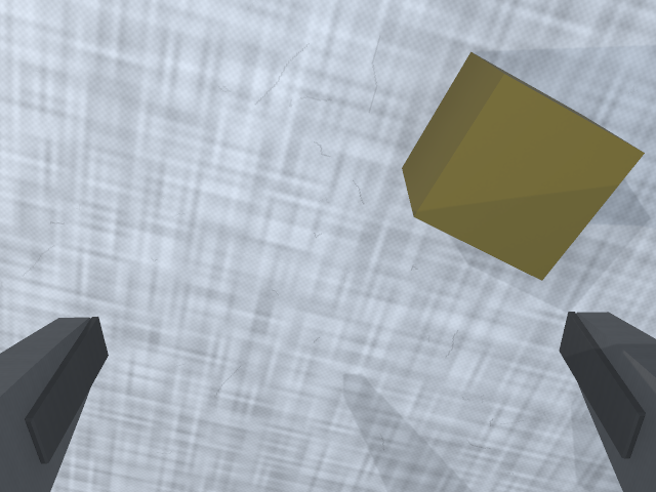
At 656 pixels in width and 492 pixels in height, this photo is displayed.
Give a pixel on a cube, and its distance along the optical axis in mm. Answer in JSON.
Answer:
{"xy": [513, 168], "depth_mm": 137}

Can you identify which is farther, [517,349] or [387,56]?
[517,349]

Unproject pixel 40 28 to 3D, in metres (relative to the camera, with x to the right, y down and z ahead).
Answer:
(-0.088, -0.066, 0.166)

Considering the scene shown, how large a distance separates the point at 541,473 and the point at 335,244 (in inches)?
5.63

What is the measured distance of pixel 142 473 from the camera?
0.25 metres

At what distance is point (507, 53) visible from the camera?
163 mm

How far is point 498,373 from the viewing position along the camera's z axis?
21.7cm

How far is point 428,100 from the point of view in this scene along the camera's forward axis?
0.17m

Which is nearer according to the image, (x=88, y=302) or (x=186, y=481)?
(x=88, y=302)

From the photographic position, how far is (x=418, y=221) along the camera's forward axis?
0.19 meters

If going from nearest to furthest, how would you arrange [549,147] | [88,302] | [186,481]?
[549,147] < [88,302] < [186,481]

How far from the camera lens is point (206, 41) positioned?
16.6cm

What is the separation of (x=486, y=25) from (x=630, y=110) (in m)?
0.05

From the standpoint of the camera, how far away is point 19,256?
0.664ft

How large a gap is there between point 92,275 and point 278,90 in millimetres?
100

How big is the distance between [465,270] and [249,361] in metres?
0.09

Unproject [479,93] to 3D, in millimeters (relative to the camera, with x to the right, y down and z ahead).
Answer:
(38, -39, 138)

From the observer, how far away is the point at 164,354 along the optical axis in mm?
220
